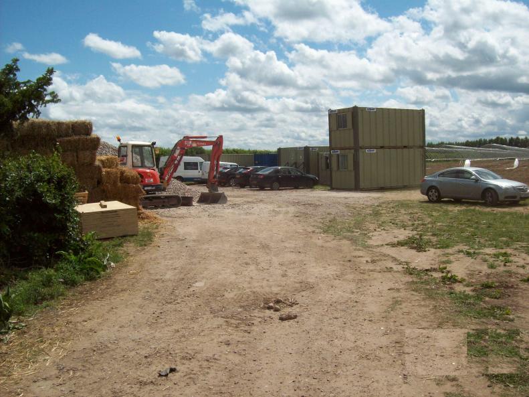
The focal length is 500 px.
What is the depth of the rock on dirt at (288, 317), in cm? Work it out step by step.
Opposite edges: (278, 318), (297, 315)
Actual size: about 24.3 cm
Size in the image = sqrt((297 - 278)^2 + (318 - 315)^2) = 19 px
Depth = focal length * actual size / size in the image = 500 * 24.3 / 19 = 639.5 cm
